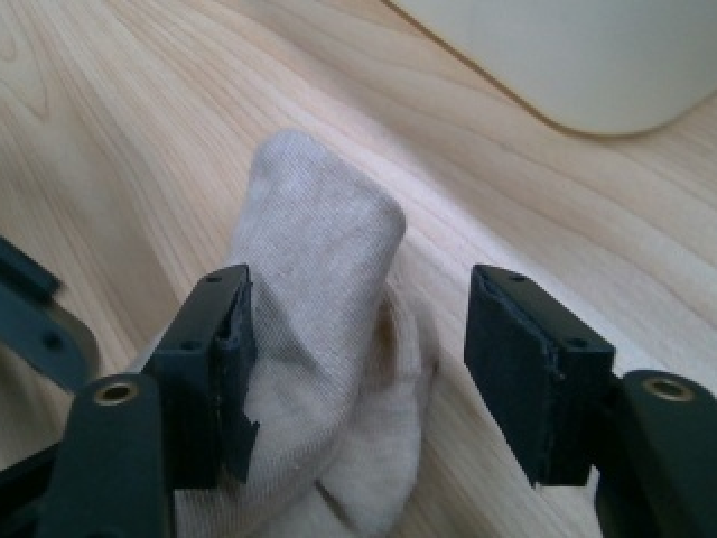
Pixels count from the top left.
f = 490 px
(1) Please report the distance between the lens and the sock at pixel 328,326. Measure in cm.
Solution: 8.1 cm.
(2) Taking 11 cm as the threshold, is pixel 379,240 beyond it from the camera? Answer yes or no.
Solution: No.
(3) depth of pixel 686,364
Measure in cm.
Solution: 11.6 cm.
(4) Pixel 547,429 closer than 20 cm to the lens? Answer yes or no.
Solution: Yes.
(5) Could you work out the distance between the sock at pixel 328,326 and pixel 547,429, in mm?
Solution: 36 mm.
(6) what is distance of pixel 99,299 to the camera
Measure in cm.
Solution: 14.0 cm.
